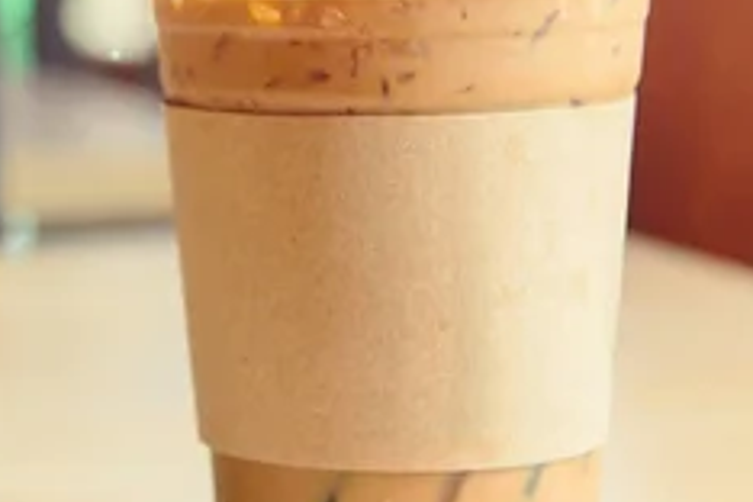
**I'm wondering whether the brown kraft paper sleeve is less wide than 39 millimetres. Answer in JSON.**
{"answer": false}

**How far away does the brown kraft paper sleeve sit from the point where this was shot (mm)? Answer in JSON.**
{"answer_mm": 672}

**Between the plastic cup at [400, 175] and the brown kraft paper sleeve at [403, 284], how far is it (mm)? Answer in JSON.**
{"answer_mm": 20}

